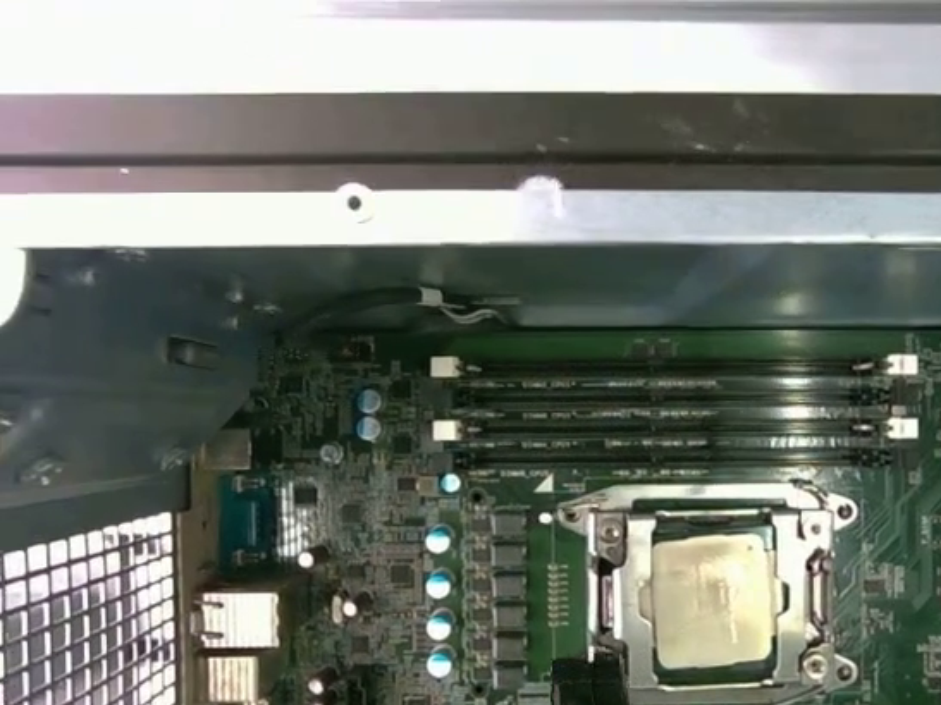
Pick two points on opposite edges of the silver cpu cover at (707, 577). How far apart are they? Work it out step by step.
Physical size ≈ 7.4 cm
Edge pixels: (707, 485), (707, 704)
Size in the image = 704 - 485 = 219 px
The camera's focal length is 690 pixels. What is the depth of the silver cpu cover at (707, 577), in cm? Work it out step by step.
Depth = focal length * physical size / size in the image = 690 * 7.4 / 219 = 23.3 cm
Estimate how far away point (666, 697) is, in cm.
23.2
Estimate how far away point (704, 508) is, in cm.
23.1
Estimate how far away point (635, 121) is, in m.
0.083
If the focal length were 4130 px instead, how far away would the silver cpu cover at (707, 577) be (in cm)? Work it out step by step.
Depth = focal length * physical size / size in the image = 4130 * 7.4 / 219 = 139.6 cm
